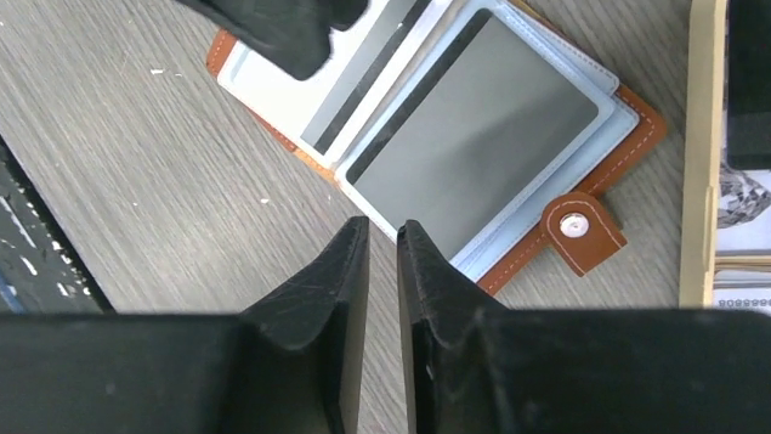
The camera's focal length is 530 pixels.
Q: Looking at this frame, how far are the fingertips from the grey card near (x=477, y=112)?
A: roughly 6.3 centimetres
